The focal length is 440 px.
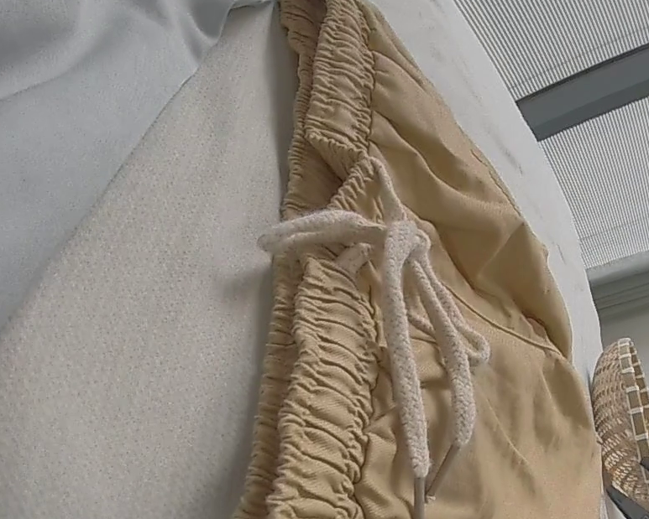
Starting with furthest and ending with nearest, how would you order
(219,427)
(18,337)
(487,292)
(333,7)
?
(487,292) → (333,7) → (219,427) → (18,337)

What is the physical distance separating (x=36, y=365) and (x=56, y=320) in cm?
1.1

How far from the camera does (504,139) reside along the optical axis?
0.59 meters

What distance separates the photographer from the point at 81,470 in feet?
0.23

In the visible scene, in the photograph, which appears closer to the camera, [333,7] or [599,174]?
[333,7]

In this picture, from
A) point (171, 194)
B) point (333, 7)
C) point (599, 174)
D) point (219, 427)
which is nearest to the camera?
point (219, 427)

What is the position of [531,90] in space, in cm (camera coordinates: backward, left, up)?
(-136.5, -67.1, 58.7)

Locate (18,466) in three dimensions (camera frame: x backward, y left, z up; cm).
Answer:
(-6.2, 5.6, -3.4)

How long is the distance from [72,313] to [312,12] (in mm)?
192

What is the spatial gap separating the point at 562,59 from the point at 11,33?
1.56m

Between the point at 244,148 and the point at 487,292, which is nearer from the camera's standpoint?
the point at 244,148

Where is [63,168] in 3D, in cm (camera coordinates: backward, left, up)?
(-8.2, 5.2, 2.0)

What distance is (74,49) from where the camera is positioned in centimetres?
9.9

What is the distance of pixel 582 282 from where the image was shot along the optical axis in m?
0.93

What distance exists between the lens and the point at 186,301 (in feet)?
0.36

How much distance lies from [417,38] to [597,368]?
52.6 cm

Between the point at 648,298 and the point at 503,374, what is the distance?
80.06 inches

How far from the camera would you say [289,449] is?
0.298ft

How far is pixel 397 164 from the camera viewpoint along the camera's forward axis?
0.631 ft

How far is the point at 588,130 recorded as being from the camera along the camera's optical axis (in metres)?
1.32

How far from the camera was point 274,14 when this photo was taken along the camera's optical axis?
206 millimetres

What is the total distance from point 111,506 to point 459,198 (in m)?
0.19

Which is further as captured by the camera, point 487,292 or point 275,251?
point 487,292
